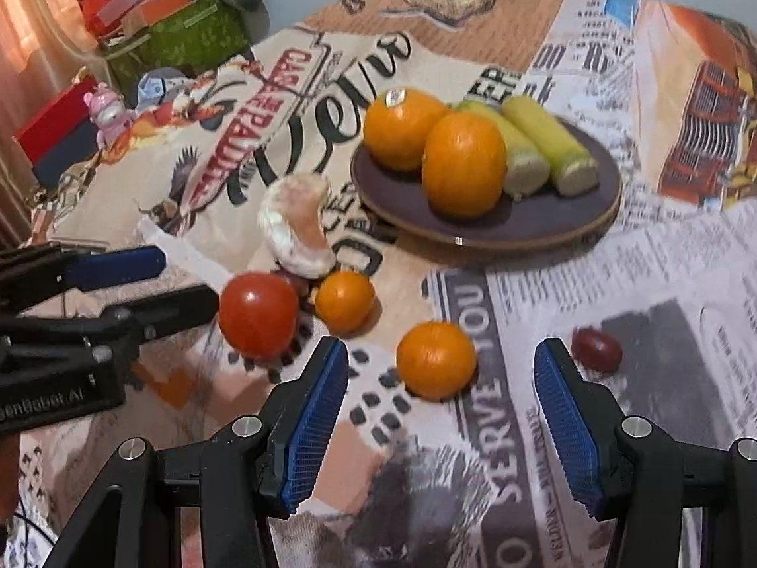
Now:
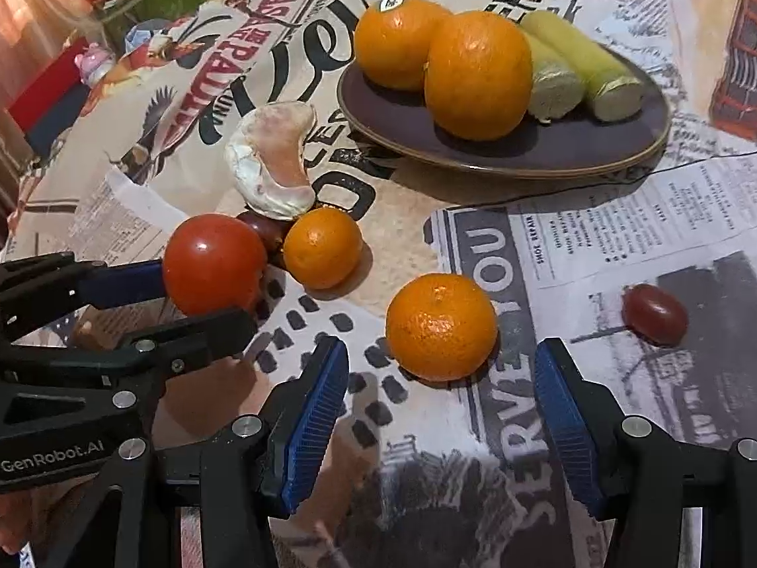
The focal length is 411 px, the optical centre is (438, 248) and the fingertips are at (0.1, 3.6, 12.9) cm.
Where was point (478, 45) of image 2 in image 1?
[465, 146]
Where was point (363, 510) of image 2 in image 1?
[379, 489]
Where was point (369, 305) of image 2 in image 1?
[381, 344]
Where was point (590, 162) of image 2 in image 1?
[552, 232]
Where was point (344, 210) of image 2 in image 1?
[359, 271]
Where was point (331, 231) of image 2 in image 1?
[352, 288]
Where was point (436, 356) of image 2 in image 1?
[432, 378]
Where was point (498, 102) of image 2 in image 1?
[478, 191]
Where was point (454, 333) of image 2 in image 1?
[446, 361]
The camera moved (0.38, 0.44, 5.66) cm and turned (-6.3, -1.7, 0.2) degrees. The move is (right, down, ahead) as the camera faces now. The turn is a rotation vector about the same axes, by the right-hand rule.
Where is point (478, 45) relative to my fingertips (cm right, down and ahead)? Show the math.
In image 1: (465, 146)
Lens distortion: too large to triangulate
Depth by eye: about 15.9 cm
Right of the camera: about 1.7 cm
Down from the camera: about -8.6 cm
From the fingertips = (right, down, depth) - fingertips = (1.7, -8.6, 15.9) - (0.1, 3.6, 12.9) = (1.6, -12.2, 3.0) cm
Is that point where the fingertips would close? no
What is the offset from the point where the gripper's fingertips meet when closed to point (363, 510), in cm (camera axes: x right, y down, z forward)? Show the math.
In image 1: (379, 489)
Lens distortion: significant, but it mostly cancels in the depth
Corrected for the turn = (379, 489) rotated by (6.3, 1.7, -0.2) degrees = (395, 431)
Parallax in y = 431 - 510 = -79 px
Pixels from centre = 431 - 248 = 183 px
Depth = (focal length * move down - pixels from centre * move ahead) / parallax = (411 * 0.44 - 183 * 5.66) / (-79) = (180.84 - 1035.78) / (-79) = -854.94 / (-79) = 10.8 cm
Right of the camera: about -2.4 cm
Down from the camera: about 8.2 cm
From the fingertips = (right, down, depth) - fingertips = (-2.4, 8.2, 10.8) - (0.1, 3.6, 12.9) = (-2.5, 4.6, -2.1) cm
Is that point where the fingertips would close? no
